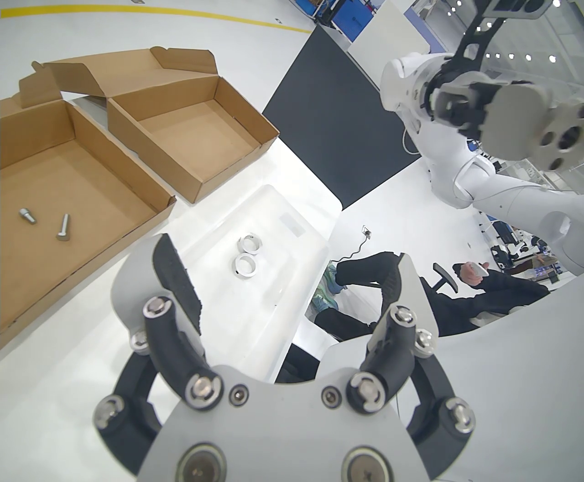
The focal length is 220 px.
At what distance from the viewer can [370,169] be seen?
44.62 inches

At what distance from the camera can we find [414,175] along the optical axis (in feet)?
13.91

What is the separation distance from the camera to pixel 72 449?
0.21 meters

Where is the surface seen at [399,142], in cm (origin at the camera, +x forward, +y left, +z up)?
(100.1, -53.7, 47.5)

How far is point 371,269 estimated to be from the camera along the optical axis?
1224 mm

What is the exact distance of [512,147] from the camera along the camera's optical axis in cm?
16.4

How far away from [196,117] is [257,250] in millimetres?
373

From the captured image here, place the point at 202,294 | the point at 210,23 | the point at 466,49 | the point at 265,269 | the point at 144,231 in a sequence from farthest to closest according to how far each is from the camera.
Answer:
the point at 210,23 > the point at 265,269 > the point at 202,294 > the point at 144,231 > the point at 466,49

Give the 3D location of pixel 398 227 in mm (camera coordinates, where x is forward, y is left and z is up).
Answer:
(2883, -1517, 226)

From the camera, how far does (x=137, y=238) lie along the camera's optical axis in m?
0.33

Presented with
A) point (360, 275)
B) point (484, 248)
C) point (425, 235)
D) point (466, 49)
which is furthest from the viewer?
point (484, 248)

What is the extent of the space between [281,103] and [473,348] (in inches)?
49.01

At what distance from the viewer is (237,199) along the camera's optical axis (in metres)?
0.50

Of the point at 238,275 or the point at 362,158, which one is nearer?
the point at 238,275

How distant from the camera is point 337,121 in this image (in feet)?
3.45

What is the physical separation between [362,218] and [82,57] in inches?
92.21

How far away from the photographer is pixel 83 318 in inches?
10.50

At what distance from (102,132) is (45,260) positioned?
0.657 feet

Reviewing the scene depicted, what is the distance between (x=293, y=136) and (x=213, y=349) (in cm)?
116.2

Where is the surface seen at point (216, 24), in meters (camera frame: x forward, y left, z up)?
(2.199, 0.739, 2.366)

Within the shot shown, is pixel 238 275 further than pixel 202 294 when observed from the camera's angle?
Yes

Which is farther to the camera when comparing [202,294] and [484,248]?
[484,248]

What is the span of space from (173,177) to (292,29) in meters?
4.96
